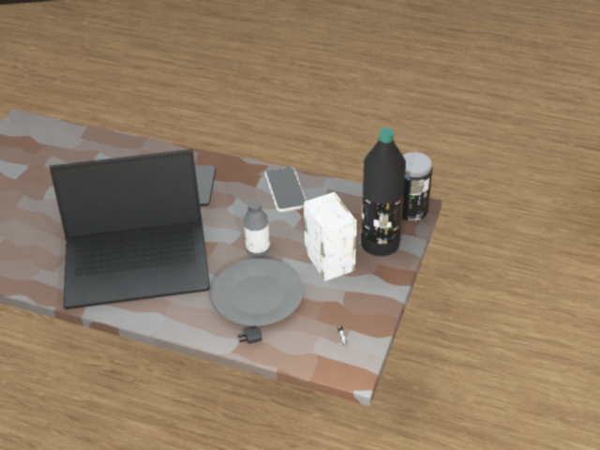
Q1. Does the gap between the lens and the charger seen at column 251, row 336 exceed 13 ft? (Y/N)
A1. N

Q2. the depth at the bottle seen at column 382, row 196? Round it.
A2. 6 ft

Q3. Give me the range from the camera to the box seen at column 330, row 235. Round it.
A3. 6 ft

Q4. Which one is more distant from the lens: pixel column 243, row 418 or pixel column 318, row 277?
A4. Pixel column 243, row 418

Q5. How far from the camera would you say pixel column 72, row 213 is? Round it.
A5. 7 ft

